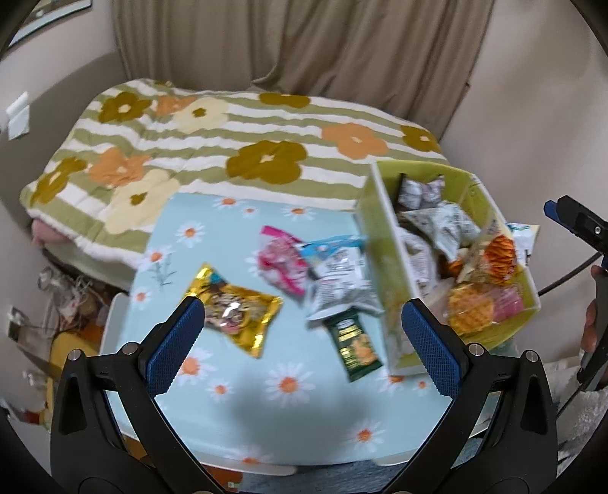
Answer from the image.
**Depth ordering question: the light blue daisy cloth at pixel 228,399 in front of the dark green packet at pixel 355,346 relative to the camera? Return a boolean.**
true

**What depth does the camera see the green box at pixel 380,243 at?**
315 mm

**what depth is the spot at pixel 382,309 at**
304 mm

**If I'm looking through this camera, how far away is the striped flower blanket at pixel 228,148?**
782 mm

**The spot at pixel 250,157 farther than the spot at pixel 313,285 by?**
457 mm

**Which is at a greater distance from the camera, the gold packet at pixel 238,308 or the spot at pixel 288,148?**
the spot at pixel 288,148

